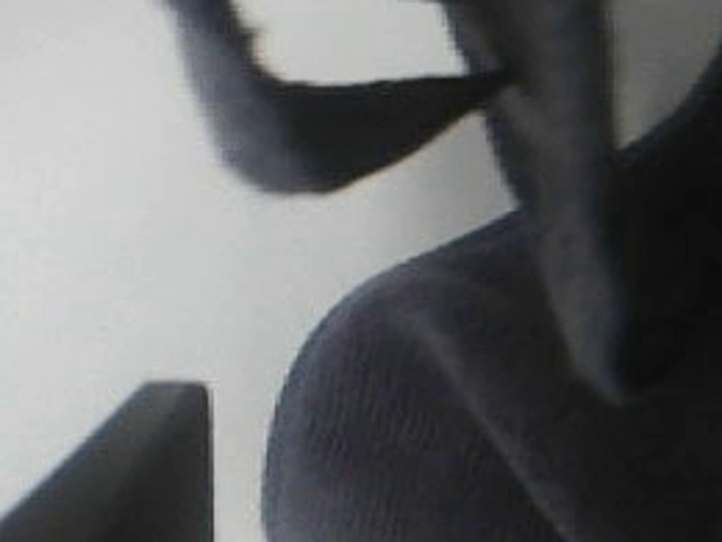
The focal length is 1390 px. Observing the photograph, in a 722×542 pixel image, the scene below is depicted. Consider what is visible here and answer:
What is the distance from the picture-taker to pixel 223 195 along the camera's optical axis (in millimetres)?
208

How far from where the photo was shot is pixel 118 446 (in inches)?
4.17

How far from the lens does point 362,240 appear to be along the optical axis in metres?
0.203

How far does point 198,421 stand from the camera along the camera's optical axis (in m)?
0.115

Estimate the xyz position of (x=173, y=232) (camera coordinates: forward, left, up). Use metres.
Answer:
(0.207, 0.027, 0.006)

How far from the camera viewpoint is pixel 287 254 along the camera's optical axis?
204 millimetres

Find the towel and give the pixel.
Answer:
[687,337]

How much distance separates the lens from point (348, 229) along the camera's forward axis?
0.203 metres

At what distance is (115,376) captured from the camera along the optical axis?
0.203 meters

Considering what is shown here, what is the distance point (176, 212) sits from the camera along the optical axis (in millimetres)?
208
